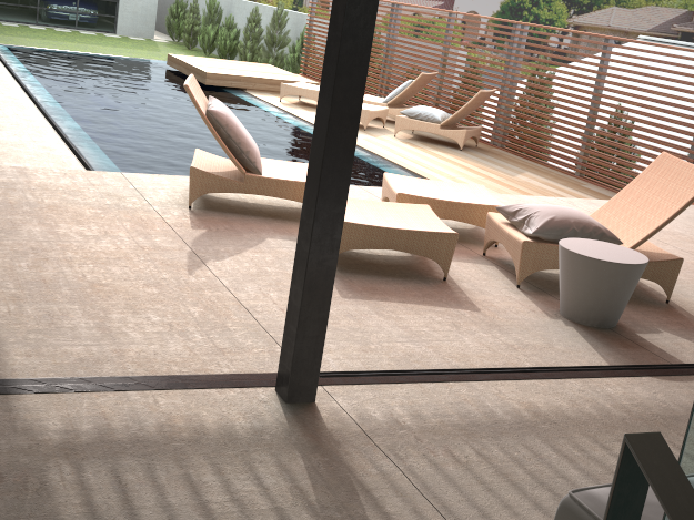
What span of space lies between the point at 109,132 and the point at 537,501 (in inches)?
322

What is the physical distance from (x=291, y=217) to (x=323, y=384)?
2.88m

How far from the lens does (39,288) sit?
4.59 m

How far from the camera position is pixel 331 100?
3456 millimetres

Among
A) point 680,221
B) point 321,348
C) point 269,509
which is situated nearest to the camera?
point 269,509

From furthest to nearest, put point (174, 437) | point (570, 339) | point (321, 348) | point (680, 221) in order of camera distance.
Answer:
point (680, 221), point (570, 339), point (321, 348), point (174, 437)

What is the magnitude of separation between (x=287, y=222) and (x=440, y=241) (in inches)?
50.5

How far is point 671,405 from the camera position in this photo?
4.42 m

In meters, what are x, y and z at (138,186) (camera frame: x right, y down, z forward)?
(-1.50, -0.53, 6.94)

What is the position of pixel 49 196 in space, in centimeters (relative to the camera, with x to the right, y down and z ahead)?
(-194, -41, 628)

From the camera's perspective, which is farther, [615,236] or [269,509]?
[615,236]

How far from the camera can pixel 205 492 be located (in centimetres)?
303

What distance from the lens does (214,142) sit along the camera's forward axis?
10945 millimetres

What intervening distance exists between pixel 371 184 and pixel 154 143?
7.77 feet

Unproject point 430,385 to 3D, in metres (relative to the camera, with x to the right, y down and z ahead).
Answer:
(0.35, 0.53, 4.18)

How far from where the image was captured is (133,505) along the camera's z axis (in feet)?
9.50

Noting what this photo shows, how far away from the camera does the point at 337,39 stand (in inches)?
135

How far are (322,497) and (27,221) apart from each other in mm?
3252

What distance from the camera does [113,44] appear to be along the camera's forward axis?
91.5ft

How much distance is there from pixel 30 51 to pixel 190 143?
26.1ft

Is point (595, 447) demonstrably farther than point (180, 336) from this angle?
No

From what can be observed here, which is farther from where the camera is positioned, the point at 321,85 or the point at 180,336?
the point at 180,336

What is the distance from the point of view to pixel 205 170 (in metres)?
6.56
